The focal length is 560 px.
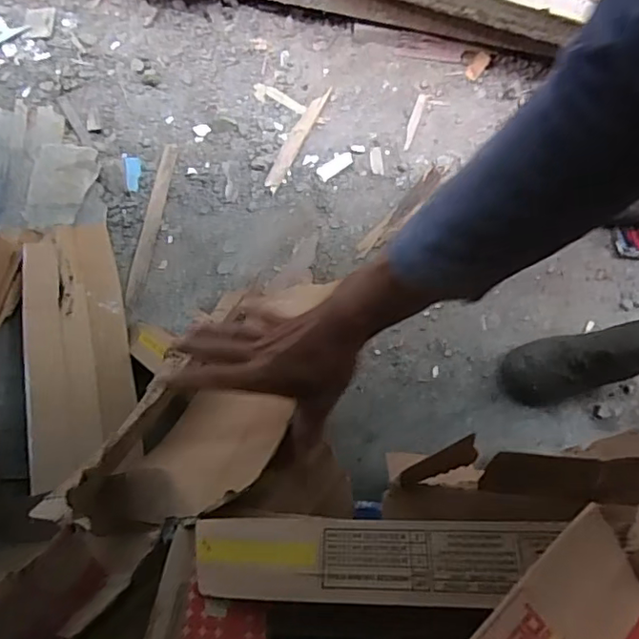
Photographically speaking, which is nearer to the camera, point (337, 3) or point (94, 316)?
point (94, 316)

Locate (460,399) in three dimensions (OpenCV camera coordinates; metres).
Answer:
(0.240, 0.136, 0.959)

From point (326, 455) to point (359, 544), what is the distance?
0.16 meters

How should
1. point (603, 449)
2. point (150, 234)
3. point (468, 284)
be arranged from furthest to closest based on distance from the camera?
1. point (150, 234)
2. point (603, 449)
3. point (468, 284)

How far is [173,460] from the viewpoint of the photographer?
0.54 metres

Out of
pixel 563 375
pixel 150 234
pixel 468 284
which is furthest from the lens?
pixel 150 234

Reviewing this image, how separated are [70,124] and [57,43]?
6.75 inches

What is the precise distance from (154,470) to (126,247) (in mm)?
579

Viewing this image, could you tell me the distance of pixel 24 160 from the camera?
1011mm

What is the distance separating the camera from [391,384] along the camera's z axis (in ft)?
3.21

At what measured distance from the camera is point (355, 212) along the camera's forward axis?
1.03 metres

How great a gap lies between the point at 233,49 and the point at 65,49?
318 mm

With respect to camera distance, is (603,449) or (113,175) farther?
(113,175)

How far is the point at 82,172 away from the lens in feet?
3.30

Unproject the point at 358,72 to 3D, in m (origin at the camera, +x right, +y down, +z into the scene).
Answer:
(0.074, -0.475, 1.079)

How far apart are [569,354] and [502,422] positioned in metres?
0.15

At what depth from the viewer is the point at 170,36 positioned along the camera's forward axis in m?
1.09

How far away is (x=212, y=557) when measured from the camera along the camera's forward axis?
0.41 meters

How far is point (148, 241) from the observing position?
1004 millimetres

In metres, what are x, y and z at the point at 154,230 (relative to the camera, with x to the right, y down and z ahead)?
(-0.297, -0.160, 1.010)

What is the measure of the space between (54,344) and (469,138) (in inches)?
32.23

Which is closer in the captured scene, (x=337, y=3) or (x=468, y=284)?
(x=468, y=284)

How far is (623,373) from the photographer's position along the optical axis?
918 mm
